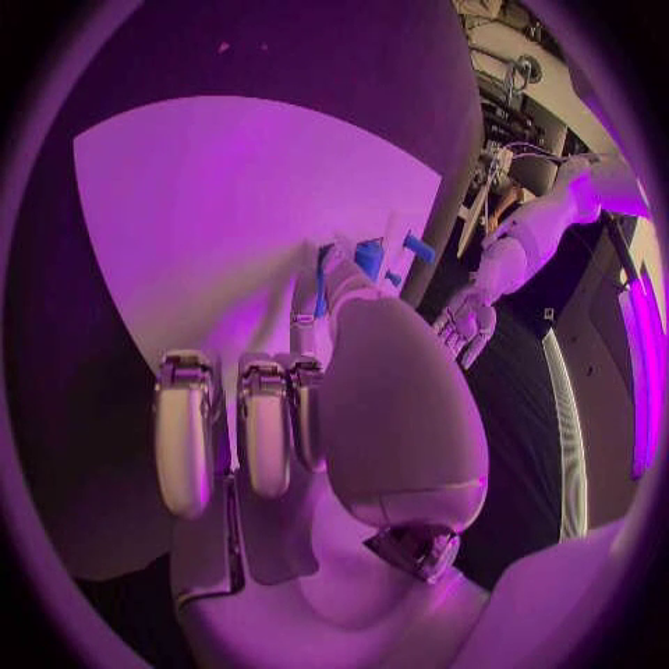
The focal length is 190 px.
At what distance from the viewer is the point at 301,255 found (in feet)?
0.423

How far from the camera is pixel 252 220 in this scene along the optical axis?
8.9 cm

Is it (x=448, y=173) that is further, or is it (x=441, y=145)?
(x=448, y=173)

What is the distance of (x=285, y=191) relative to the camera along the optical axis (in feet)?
0.308

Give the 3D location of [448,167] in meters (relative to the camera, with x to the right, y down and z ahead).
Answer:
(0.219, -0.248, 0.259)

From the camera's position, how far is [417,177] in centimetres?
19.4

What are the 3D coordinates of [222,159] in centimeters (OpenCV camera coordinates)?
(-4.8, -6.2, 6.1)

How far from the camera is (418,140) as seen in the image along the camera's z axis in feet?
0.515

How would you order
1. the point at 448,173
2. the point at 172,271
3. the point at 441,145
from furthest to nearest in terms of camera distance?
1. the point at 448,173
2. the point at 441,145
3. the point at 172,271

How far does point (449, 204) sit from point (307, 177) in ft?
1.491

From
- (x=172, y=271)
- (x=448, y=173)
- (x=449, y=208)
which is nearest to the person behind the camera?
(x=172, y=271)

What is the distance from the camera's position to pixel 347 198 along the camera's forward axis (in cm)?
13.3

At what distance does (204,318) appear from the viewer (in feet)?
0.305

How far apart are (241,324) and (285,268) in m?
0.042

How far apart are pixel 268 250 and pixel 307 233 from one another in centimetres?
3.1

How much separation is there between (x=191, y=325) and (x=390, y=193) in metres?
0.199

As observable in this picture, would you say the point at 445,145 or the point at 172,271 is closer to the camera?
the point at 172,271

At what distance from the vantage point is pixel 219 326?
0.342 feet

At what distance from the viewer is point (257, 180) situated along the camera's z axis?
7.9cm

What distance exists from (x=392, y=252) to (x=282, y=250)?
0.172 m

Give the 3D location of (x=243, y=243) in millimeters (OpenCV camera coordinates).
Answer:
(-48, -39, 91)

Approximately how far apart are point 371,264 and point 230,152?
0.383 feet

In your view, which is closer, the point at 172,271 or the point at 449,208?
the point at 172,271
